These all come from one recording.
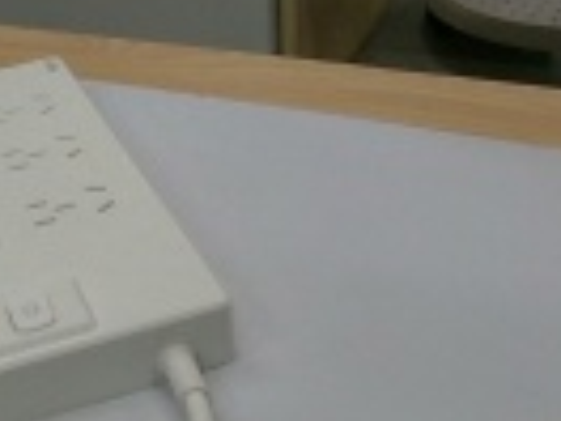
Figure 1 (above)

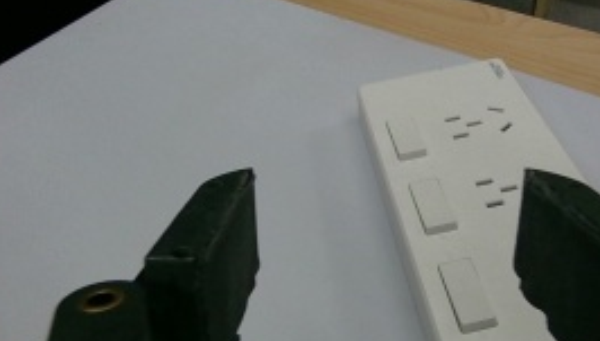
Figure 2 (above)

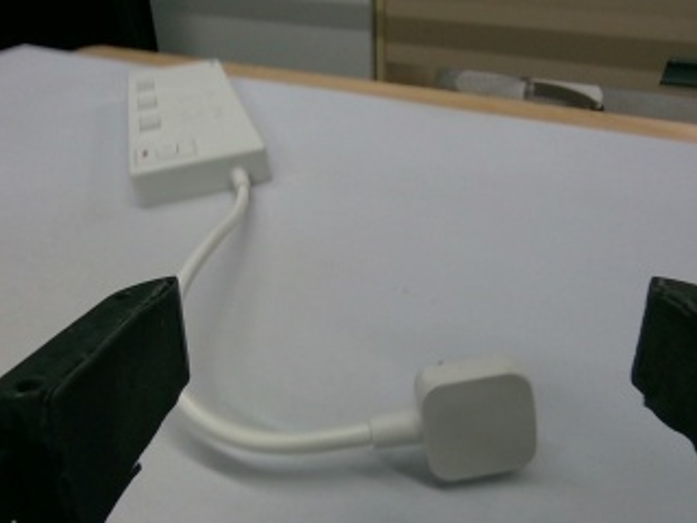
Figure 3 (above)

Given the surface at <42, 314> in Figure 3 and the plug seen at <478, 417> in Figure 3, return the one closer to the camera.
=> The plug seen at <478, 417> in Figure 3
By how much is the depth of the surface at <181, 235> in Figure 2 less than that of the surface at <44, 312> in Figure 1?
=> 20.3 centimetres
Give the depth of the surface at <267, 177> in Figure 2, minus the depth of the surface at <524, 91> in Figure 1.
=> -22.7 centimetres
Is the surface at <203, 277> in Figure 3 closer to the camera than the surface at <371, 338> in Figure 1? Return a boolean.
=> True
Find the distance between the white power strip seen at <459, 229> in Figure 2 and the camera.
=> 20.1 centimetres
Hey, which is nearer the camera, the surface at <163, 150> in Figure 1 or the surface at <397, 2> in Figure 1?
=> The surface at <163, 150> in Figure 1
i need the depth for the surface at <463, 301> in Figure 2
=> 17.9 centimetres
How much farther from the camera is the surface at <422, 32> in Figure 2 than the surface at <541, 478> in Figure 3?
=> 21.8 centimetres
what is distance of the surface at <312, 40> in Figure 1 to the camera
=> 170.6 centimetres
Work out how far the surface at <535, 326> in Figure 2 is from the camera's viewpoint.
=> 16.9 centimetres
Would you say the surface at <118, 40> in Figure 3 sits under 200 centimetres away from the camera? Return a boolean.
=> True
